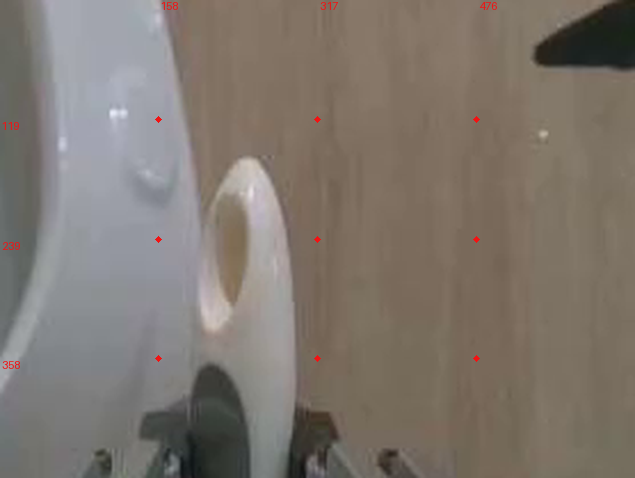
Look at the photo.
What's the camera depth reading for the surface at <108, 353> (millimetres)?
299 mm
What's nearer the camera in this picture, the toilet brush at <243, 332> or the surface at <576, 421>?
the toilet brush at <243, 332>
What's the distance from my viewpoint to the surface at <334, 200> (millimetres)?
684 mm
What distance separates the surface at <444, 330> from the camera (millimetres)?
611 mm
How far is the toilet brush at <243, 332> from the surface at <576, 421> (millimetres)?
439 mm
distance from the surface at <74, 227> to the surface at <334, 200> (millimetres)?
411 mm
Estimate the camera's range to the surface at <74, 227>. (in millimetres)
288 mm
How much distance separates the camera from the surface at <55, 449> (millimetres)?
282 mm
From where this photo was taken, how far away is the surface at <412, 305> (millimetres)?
629 mm
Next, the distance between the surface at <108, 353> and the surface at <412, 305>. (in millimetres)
367 mm
